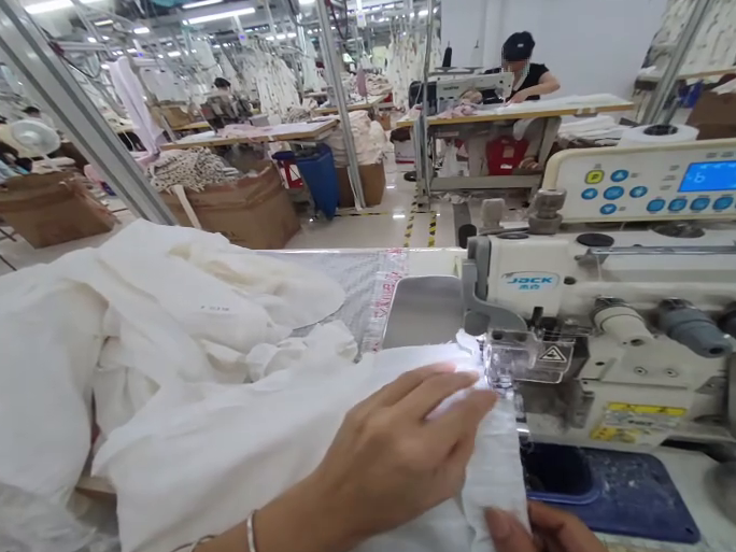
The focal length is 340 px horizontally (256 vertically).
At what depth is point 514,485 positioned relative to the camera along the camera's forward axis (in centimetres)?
20.2

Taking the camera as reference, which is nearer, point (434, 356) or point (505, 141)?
point (434, 356)

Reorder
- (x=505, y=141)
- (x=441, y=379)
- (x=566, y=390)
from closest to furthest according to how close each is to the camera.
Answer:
(x=441, y=379) < (x=566, y=390) < (x=505, y=141)

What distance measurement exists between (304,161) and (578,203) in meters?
2.035

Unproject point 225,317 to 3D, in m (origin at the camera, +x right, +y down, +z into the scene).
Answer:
(-0.173, 0.067, 0.409)

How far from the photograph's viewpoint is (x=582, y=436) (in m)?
0.268

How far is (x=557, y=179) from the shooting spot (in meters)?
0.238

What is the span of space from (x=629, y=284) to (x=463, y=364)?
0.432ft

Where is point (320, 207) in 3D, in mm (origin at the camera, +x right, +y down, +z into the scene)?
(-322, -615, 2314)

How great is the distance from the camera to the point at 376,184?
258.1 centimetres

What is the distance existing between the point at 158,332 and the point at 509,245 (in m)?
0.382

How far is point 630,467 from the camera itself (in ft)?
0.917

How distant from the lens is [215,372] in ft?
1.266

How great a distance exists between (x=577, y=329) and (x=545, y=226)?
0.093 metres

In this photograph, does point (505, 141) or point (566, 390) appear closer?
point (566, 390)

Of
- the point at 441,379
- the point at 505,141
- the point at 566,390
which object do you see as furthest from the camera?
the point at 505,141

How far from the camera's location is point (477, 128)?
1.969m

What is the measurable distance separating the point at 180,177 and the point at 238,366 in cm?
165.6

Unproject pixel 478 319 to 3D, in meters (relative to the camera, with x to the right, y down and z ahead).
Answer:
(0.075, 0.039, 0.226)

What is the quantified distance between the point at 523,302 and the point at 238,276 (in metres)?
0.405

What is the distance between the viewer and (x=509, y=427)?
8.80 inches

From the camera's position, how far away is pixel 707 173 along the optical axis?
0.727 feet
